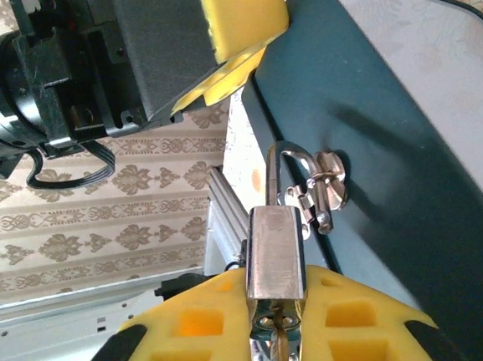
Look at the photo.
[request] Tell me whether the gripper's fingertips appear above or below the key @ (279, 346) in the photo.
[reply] above
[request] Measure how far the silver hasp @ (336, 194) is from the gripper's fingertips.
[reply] 1.4 inches
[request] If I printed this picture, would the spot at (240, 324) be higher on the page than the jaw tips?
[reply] no
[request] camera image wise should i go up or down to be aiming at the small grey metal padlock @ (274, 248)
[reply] up
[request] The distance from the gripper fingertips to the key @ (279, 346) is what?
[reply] 0.8 inches
